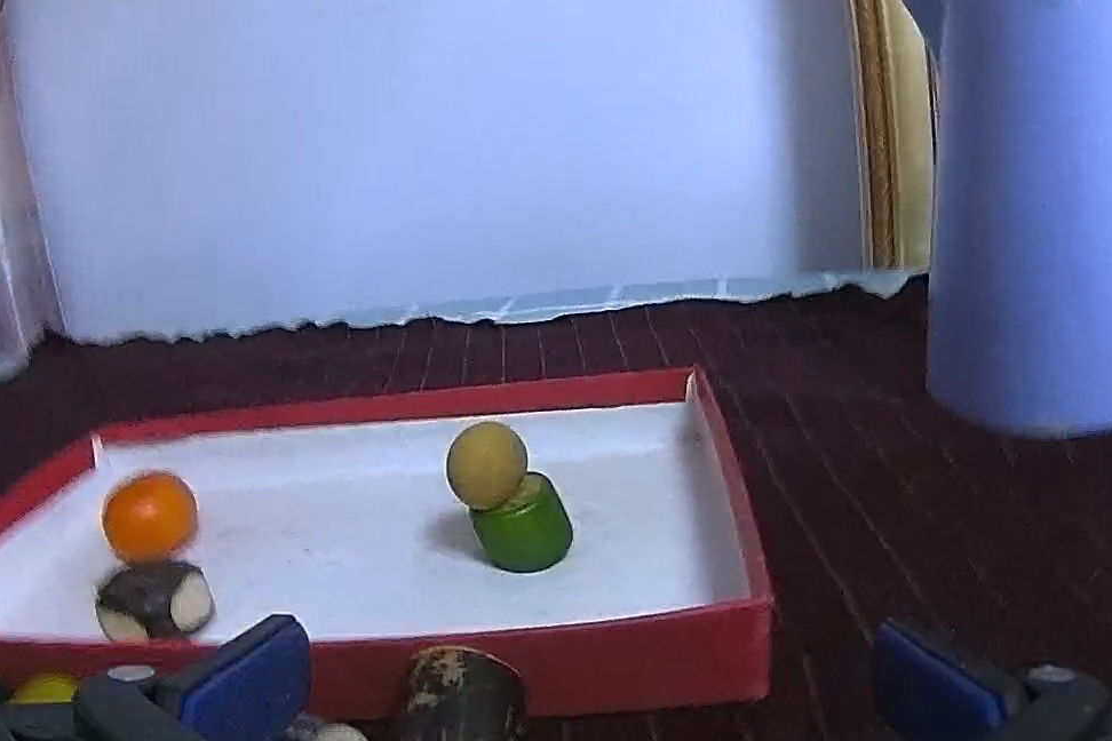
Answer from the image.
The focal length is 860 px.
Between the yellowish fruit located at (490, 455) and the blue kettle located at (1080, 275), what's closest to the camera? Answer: yellowish fruit
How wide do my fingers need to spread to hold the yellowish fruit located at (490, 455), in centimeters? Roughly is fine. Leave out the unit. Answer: 3
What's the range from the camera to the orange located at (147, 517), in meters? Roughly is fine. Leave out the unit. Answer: 0.32
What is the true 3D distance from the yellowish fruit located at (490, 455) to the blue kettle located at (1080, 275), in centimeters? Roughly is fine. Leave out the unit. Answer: 27
